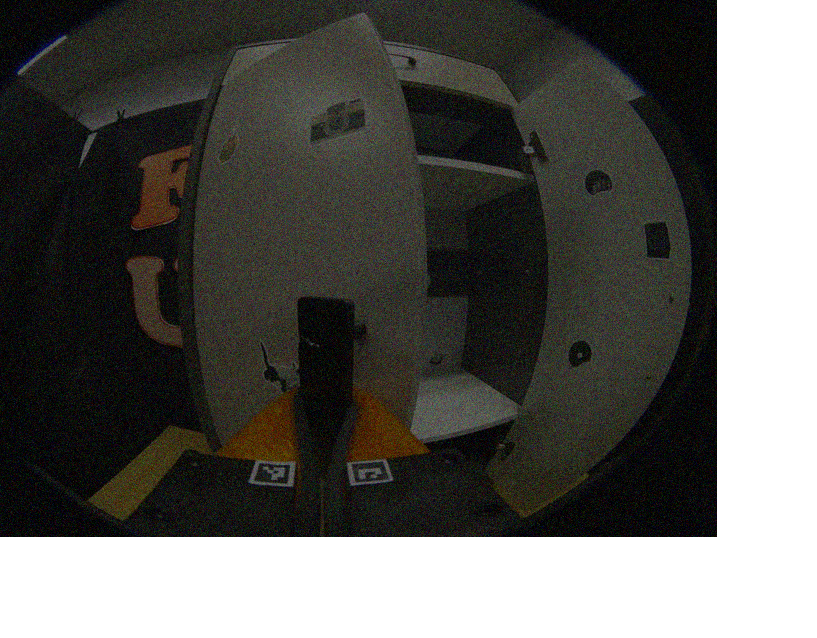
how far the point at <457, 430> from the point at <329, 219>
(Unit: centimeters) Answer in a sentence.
I'd say 40.2 cm.
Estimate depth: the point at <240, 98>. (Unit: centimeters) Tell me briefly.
Looks like 21.7 cm.
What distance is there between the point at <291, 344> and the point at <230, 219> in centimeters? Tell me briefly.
Estimated: 13.4 cm.
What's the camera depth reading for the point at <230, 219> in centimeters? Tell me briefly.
Maybe 20.6 cm.
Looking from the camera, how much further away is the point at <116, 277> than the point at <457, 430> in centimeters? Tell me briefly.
30.9 cm.
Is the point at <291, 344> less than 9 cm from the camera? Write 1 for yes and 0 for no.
0
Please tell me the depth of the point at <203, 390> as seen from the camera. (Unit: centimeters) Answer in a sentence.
It's roughly 22.9 cm from the lens.
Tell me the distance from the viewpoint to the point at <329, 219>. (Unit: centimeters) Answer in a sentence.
I'd estimate 16.2 cm.
